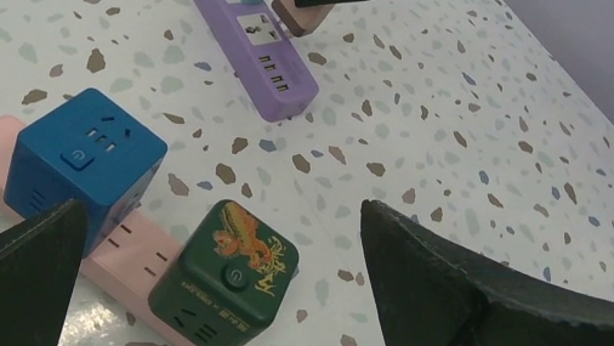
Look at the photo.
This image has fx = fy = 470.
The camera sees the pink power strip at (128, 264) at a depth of 27.7 cm.
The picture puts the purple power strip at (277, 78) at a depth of 40.4 cm.
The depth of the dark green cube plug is 22.8 cm.
